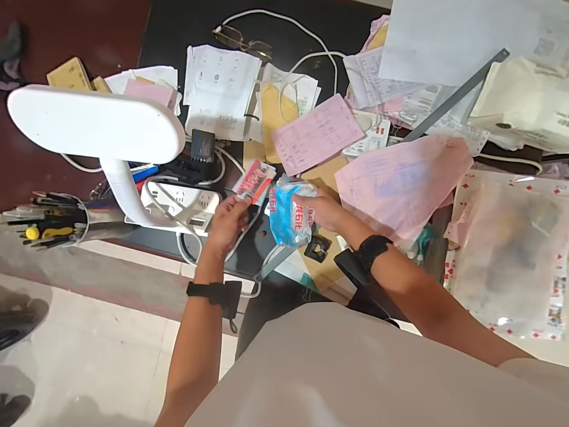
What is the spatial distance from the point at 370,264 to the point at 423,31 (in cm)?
51.1

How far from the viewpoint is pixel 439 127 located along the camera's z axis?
0.503 meters

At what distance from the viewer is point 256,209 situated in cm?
55.3

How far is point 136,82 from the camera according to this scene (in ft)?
1.847

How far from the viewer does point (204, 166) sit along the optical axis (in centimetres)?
55.6

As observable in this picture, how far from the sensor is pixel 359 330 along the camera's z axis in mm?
296

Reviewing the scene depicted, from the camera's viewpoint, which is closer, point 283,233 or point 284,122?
point 283,233

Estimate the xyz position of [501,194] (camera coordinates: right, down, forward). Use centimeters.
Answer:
(42.4, -3.7, 47.2)

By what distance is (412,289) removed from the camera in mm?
359

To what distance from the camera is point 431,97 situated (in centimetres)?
51.6

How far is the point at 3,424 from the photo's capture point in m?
1.118

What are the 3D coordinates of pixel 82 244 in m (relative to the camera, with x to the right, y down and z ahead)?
(-1.066, 0.165, 1.275)

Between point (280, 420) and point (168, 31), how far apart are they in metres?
0.726

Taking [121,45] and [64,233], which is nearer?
[64,233]

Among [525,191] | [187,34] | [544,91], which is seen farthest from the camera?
[187,34]

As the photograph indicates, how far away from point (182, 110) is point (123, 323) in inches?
48.63

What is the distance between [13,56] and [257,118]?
589 millimetres

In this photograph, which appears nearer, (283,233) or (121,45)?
(283,233)

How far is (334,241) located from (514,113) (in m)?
0.390

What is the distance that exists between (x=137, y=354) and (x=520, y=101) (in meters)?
1.760

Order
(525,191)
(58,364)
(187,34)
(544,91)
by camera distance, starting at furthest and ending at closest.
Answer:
(58,364), (187,34), (525,191), (544,91)

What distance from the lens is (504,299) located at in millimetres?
476

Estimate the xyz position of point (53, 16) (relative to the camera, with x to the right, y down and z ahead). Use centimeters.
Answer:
(-54.6, -46.4, 57.1)
